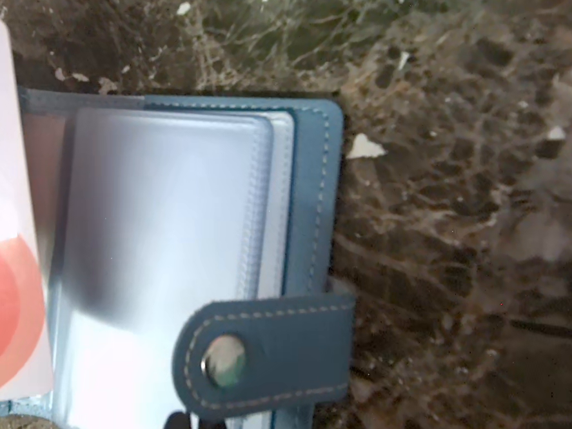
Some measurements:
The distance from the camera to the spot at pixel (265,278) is 11.8 centimeters.
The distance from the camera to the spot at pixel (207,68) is 12.6 centimeters.
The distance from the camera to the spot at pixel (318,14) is 11.9 centimeters.
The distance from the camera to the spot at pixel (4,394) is 9.1 centimeters.
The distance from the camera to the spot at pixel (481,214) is 11.5 centimeters.
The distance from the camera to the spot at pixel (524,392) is 11.5 centimeters.
